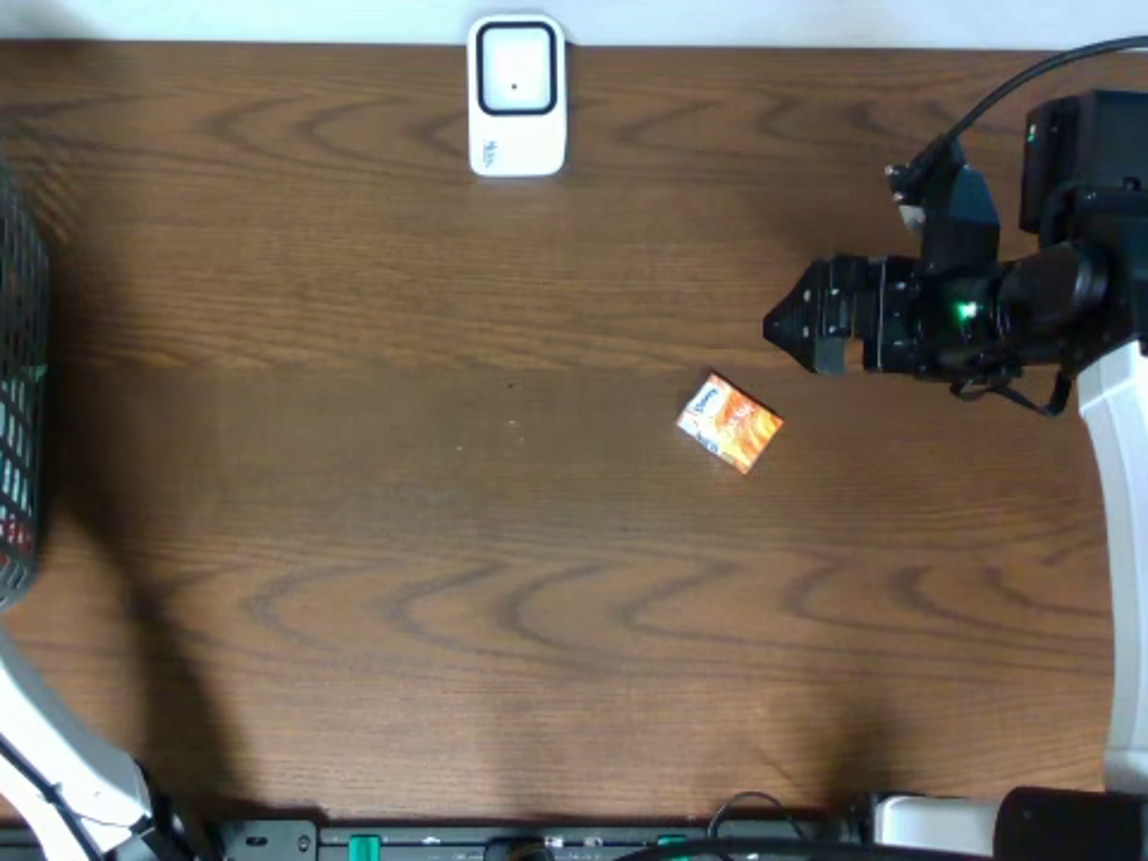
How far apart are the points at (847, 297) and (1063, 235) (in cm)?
11.4
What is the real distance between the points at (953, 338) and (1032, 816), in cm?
24.8
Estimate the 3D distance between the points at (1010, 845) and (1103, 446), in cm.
18.1
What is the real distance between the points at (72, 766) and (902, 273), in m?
0.549
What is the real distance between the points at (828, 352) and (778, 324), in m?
0.065
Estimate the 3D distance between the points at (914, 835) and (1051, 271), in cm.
34.6
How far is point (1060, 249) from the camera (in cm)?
47.5
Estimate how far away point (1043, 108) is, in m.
0.541
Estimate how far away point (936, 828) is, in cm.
61.3
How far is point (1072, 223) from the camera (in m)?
0.509
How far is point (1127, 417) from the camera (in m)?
0.449
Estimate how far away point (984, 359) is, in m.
0.584
